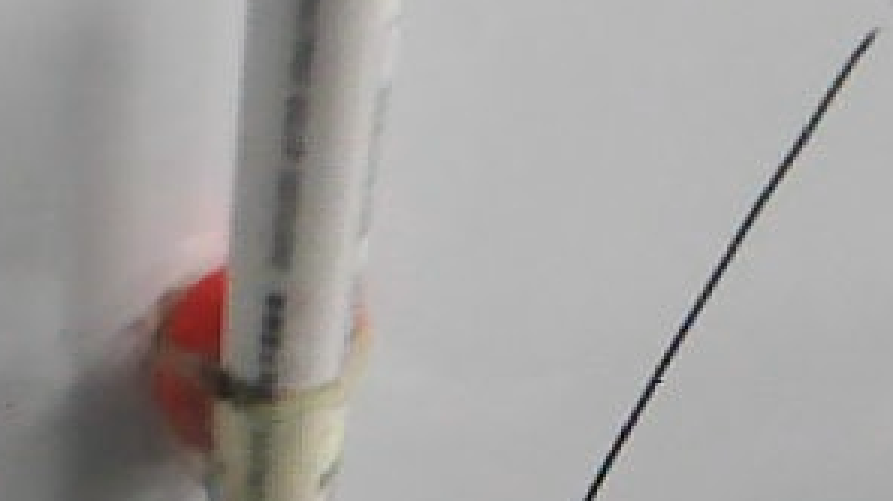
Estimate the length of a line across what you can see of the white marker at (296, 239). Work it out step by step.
True size ≈ 1.3 cm
Edges: (232, 235), (362, 245)
Size in the image = √((362 − 232)² + (245 − 235)²) = 130 px
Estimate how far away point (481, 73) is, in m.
0.190
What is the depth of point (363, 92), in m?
0.143
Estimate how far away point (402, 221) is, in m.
0.196
